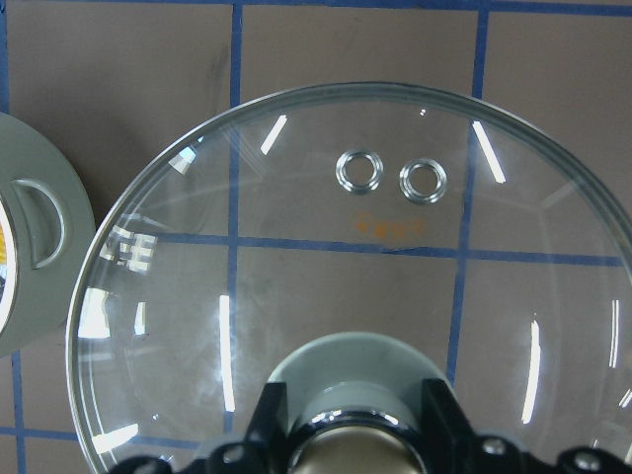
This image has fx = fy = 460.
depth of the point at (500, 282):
44.3 centimetres
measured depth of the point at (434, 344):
47.1 centimetres
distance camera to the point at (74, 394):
19.7 centimetres
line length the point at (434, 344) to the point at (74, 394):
35.7 centimetres
